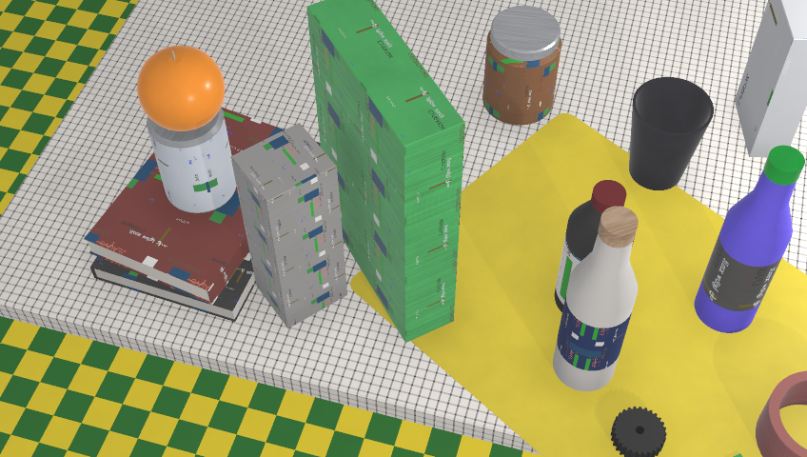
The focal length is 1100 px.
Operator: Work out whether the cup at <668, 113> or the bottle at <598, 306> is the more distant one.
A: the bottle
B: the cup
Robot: B
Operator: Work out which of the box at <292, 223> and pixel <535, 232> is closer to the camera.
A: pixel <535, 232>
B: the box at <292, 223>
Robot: B
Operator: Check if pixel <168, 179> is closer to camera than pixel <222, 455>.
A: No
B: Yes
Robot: B
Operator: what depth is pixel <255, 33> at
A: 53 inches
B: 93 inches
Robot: A
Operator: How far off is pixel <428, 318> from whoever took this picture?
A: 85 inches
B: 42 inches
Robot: B
